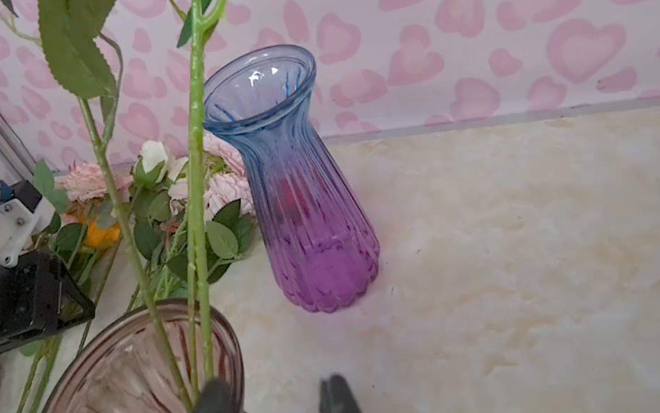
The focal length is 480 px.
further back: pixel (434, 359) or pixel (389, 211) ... pixel (389, 211)
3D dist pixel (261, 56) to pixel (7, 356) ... 45.9 centimeters
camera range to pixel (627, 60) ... 53.6 centimeters
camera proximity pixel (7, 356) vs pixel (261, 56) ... pixel (261, 56)
